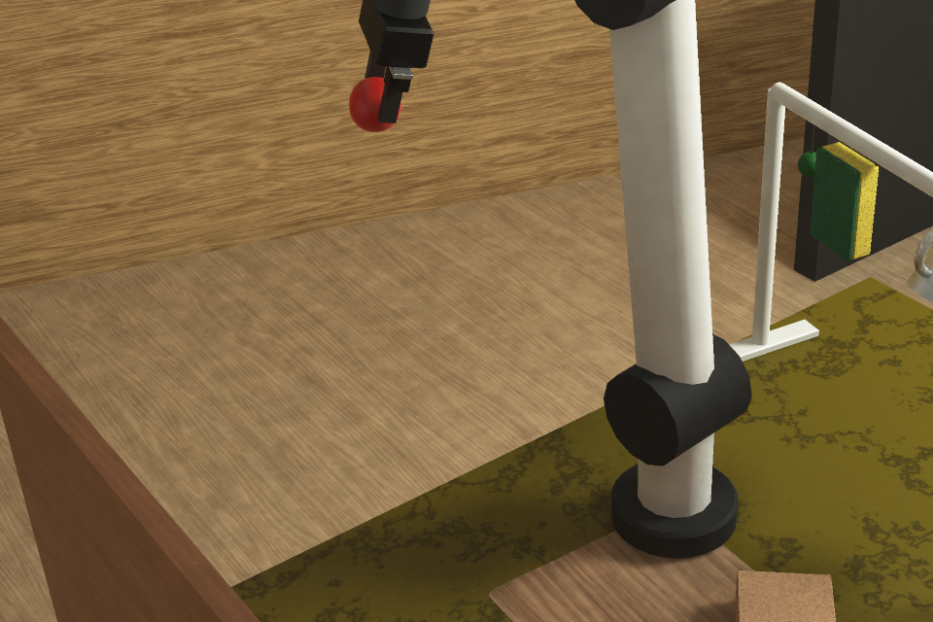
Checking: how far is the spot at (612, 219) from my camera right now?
About 3.74m.

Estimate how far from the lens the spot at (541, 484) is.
I'd estimate 1.71m.

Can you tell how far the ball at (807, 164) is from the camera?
It's 1.69m away.

